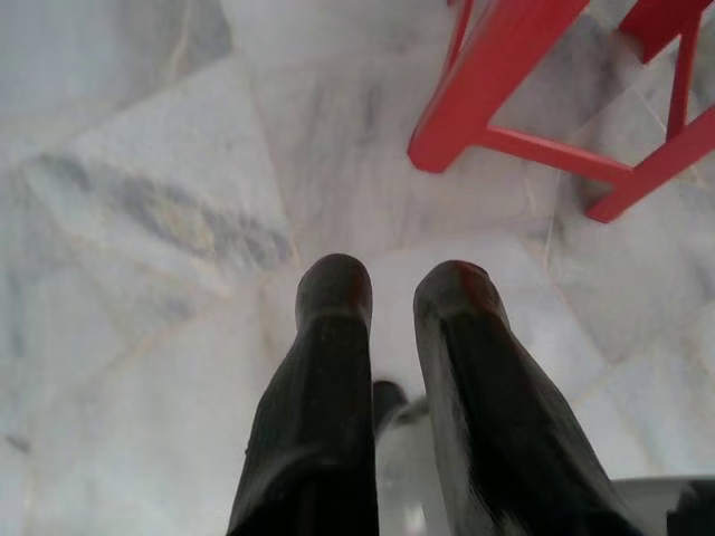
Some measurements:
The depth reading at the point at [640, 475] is 628 millimetres.
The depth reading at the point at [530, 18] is 391 millimetres.
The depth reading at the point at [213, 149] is 658 millimetres.
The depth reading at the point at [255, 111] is 673 millimetres.
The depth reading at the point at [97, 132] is 650 millimetres.
